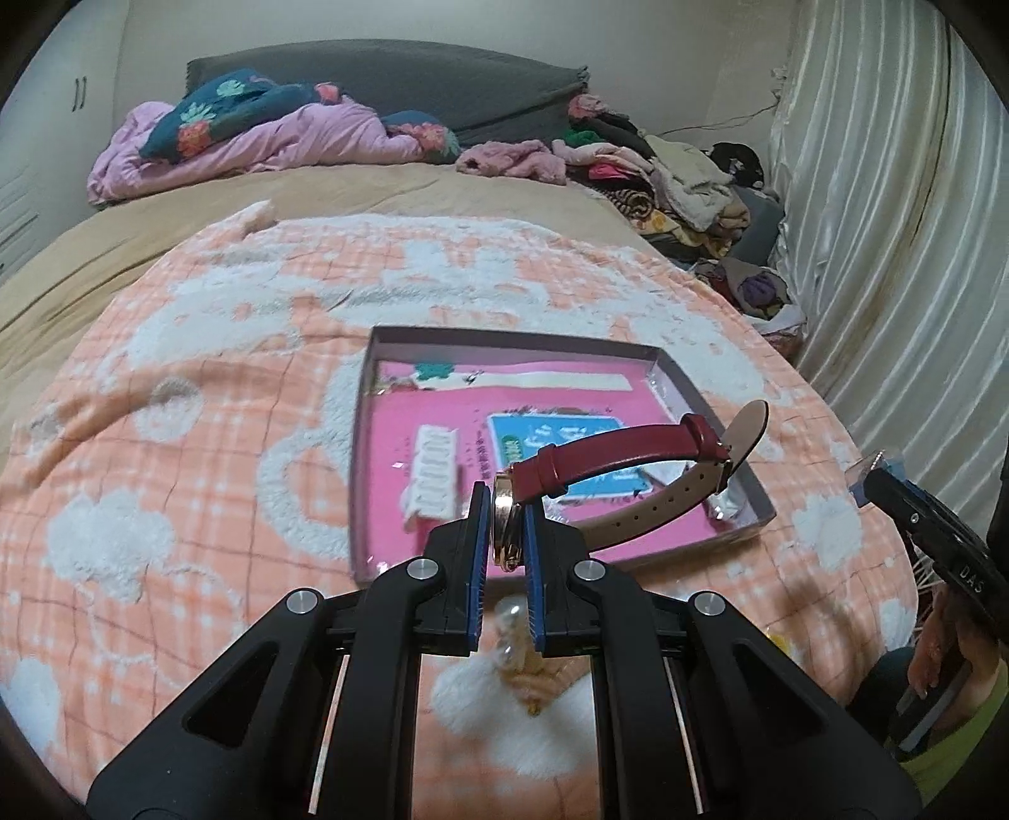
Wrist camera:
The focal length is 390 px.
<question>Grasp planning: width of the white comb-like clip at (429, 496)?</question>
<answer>About 2.6cm</answer>
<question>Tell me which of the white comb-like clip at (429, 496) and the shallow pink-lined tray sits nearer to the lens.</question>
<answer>The white comb-like clip</answer>
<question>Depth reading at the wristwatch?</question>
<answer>About 10.4cm</answer>
